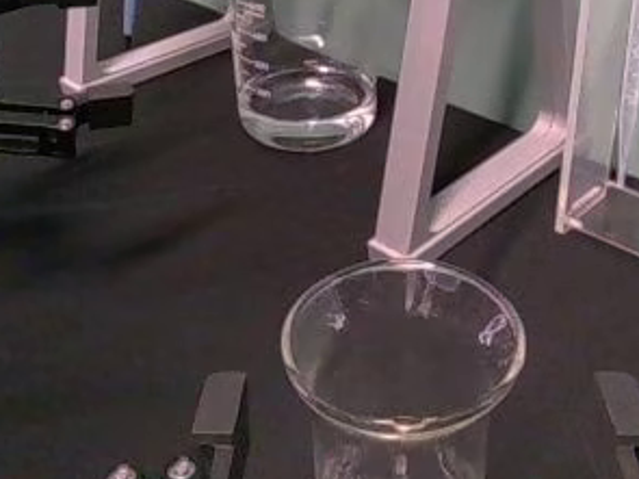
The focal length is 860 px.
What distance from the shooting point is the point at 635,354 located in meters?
0.357

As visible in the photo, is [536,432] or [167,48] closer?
[536,432]

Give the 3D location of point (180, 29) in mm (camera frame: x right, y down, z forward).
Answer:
(-111, -168, 675)

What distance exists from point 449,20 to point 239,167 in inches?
7.15

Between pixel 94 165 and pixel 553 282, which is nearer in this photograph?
pixel 553 282

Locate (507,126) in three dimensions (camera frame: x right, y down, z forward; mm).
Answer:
(118, -70, 523)

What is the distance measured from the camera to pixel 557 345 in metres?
0.365

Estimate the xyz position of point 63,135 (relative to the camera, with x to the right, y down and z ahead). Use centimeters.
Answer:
(-9.7, -4.0, 32.9)

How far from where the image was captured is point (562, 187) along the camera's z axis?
1.367 ft

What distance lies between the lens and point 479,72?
1.716 ft

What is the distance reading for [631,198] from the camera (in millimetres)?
432

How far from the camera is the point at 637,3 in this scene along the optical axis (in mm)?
364

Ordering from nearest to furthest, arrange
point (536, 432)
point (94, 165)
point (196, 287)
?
1. point (536, 432)
2. point (196, 287)
3. point (94, 165)

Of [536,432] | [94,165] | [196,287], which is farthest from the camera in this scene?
[94,165]

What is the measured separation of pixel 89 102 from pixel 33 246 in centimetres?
13.0

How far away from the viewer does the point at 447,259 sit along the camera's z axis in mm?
417

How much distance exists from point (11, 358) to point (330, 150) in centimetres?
21.5

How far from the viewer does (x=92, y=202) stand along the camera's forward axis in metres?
0.471

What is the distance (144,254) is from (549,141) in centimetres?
22.7

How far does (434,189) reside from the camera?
0.468 m

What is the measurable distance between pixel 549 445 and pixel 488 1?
275 mm

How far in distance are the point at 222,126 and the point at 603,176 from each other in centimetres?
23.5

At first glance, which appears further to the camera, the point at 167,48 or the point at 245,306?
the point at 167,48
